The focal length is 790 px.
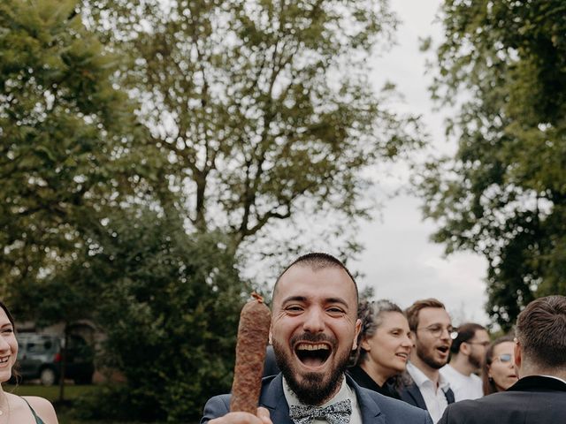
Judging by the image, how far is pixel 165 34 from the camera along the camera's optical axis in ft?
79.4

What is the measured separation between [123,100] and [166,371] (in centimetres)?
786

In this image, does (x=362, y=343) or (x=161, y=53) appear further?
(x=161, y=53)

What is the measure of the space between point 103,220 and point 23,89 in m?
7.97

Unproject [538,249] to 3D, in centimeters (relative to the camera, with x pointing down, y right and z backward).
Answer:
(137, 931, -2886)

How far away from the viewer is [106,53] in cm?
1475

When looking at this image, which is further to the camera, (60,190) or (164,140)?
(164,140)

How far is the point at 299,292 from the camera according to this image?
2934 mm

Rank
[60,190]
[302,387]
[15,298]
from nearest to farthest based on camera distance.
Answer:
[302,387] < [60,190] < [15,298]

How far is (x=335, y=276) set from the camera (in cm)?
300

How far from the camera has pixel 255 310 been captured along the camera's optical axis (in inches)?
86.7

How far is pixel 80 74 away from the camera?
13.5m

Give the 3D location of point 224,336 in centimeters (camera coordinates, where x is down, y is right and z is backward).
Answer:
(327, -154, -2066)

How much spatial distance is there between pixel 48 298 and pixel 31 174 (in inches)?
204

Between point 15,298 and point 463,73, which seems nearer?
point 15,298

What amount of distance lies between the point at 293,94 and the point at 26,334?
14980 mm

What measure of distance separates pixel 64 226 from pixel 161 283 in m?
4.60

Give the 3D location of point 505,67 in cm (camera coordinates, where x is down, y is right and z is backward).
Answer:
(-394, 607, -2158)

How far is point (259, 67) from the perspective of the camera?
24031 mm

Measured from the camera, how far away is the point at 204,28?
2394 centimetres

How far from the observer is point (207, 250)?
67.3 feet

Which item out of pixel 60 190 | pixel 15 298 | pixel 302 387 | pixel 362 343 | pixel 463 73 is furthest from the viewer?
pixel 463 73

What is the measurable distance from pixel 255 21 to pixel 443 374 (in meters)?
16.8
